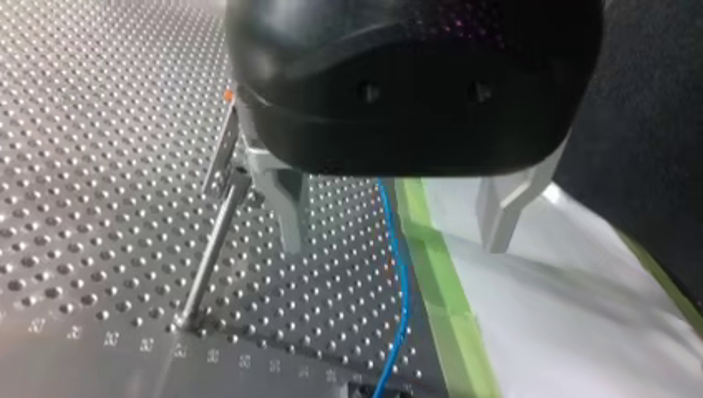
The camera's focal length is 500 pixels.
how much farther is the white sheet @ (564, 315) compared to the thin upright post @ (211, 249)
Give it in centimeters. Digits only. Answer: 23.9
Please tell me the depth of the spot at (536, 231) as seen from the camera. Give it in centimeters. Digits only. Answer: 67.1
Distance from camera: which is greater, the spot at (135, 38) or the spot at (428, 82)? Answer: spot at (135, 38)
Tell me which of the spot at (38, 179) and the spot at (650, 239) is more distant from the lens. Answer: spot at (650, 239)
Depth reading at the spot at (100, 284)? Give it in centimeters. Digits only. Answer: 32.3
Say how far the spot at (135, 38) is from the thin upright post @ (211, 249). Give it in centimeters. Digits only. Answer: 42.1
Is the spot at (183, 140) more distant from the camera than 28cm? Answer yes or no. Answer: Yes.
